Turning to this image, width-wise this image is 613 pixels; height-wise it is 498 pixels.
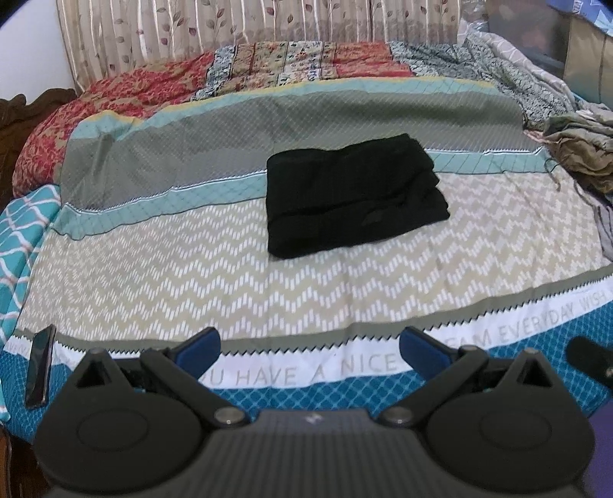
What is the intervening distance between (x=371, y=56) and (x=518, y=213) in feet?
2.794

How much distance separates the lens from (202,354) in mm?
121

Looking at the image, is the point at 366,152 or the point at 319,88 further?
the point at 319,88

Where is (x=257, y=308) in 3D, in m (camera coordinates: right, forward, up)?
(-0.070, 0.349, -0.055)

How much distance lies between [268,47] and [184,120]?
19.64 inches

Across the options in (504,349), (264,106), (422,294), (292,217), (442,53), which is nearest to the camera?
(504,349)

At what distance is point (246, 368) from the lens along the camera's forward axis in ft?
0.963

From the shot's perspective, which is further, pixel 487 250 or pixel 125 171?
pixel 125 171

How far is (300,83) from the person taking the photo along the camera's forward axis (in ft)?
2.131

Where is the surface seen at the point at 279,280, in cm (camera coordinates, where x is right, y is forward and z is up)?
(-4.5, 37.4, -2.1)

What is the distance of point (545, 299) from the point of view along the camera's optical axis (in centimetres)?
27.9

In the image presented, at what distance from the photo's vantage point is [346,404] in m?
0.250

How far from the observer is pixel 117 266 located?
435mm

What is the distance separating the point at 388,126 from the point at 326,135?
0.149 meters

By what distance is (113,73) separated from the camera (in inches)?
36.41

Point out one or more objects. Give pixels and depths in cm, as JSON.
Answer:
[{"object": "zigzag-patterned bedspread", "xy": [192, 284], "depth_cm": 38.2}, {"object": "black fabric pants", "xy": [354, 195], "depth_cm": 39.7}]

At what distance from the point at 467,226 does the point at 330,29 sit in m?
1.219

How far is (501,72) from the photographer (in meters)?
0.689
